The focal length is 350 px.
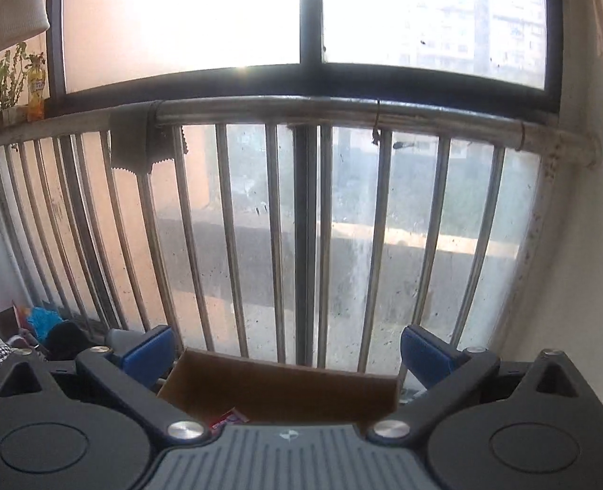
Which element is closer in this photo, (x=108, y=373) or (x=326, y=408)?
(x=108, y=373)

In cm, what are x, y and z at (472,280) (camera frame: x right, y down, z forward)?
(43.2, 9.0, 81.2)

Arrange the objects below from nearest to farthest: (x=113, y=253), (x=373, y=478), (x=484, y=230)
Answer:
(x=373, y=478) → (x=484, y=230) → (x=113, y=253)

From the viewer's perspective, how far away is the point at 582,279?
2.050 feet

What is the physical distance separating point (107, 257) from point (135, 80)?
59.3 cm

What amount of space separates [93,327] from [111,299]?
8.28 inches

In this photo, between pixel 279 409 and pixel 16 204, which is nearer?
pixel 279 409

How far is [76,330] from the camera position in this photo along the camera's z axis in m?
1.038

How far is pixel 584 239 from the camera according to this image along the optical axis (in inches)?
24.26

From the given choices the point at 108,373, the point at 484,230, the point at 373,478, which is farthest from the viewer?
the point at 484,230

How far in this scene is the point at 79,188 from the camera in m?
0.969

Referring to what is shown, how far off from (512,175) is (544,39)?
1.182 feet

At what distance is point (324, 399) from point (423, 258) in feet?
1.446

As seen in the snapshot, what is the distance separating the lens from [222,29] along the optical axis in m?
0.754

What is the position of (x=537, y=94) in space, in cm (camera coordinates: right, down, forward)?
(55.8, -34.9, 63.0)

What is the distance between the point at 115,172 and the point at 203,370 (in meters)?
0.658

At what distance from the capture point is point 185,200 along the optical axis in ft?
2.918

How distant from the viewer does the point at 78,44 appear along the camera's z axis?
2.687 ft

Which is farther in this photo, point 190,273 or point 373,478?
point 190,273

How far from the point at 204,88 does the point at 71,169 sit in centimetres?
53.8

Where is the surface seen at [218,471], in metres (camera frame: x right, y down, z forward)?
(-0.013, 0.035, 0.045)

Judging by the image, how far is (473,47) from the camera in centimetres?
64.7

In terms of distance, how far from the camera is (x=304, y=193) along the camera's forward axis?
0.817m
